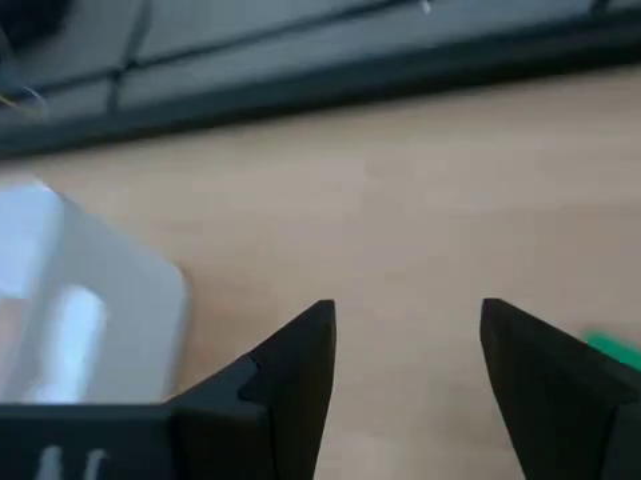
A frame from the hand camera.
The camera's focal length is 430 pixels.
Are the camera and the spot at (394, 307) separated by more than 0.084 metres?
Options: Yes | No
Yes
What's the range from the camera to the spot at (78, 220)?
Options: 0.08 metres | 0.78 metres | 0.36 metres | 0.17 metres
0.17 metres
Which is the closer of the two, the spot at (572, 447) or the spot at (513, 28)?
Options: the spot at (513, 28) | the spot at (572, 447)
the spot at (572, 447)
Tell me how far into the scene the spot at (620, 386) sits, measured from the camera.
Options: 0.04 metres | 0.06 metres
0.06 metres
Which object, the spot at (143, 327) or the spot at (321, 315), has more distance to the camera?
Options: the spot at (321, 315) | the spot at (143, 327)
the spot at (143, 327)
